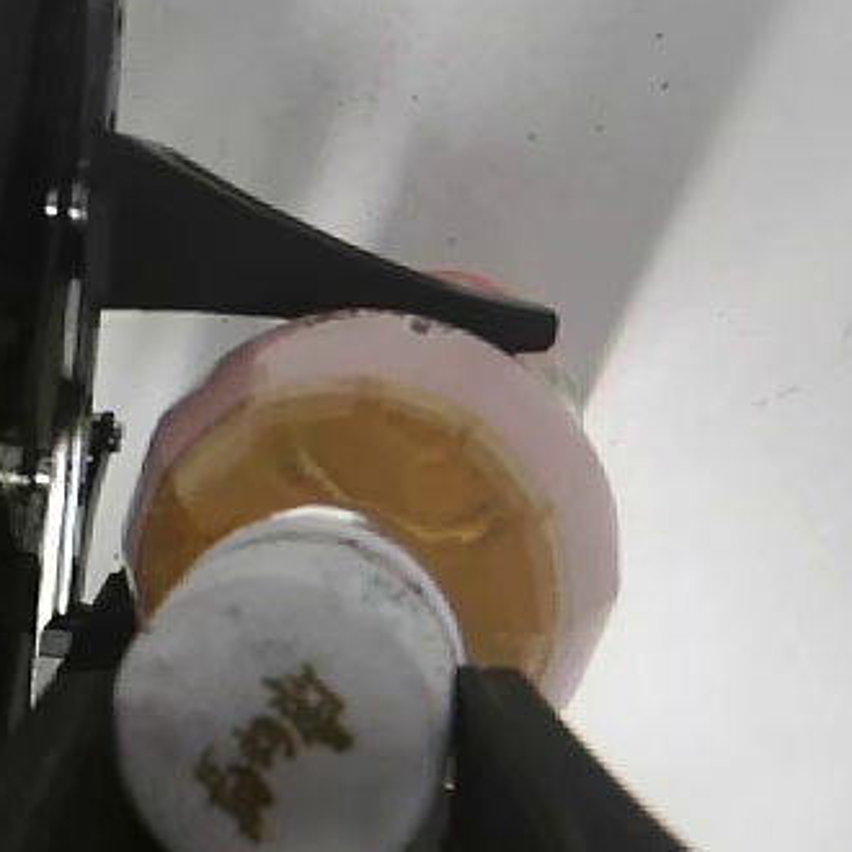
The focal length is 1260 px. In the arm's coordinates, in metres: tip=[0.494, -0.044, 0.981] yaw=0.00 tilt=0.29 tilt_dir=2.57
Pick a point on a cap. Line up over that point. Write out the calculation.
Cap: pixel (290, 734)
Spot straight below the gripper: (290, 768)
Error right in the picture ≈ 0.003 m
Error up in the picture ≈ 0.011 m
Picture right, in the arm's axes = (cos(yaw), sin(yaw)) = (cos(0.00), sin(0.00)) = (1.000, 0.000)
Picture up, in the arm's axes = (-sin(yaw), cos(yaw)) = (0.000, 1.000)
Move = error right * picture right + error up * picture up = 0.003 * (1.000, 0.000) + 0.011 * (0.000, 1.000) = (0.003, 0.011) m
New position = tip + move = (0.494, -0.044) + (0.003, 0.011) = (0.497, -0.033) m
Distance to move = sqrt(0.003^2 + 0.011^2) = 0.011 m
Lined up before moving (within 0.02 m)? 0.011 < 0.02, so yes
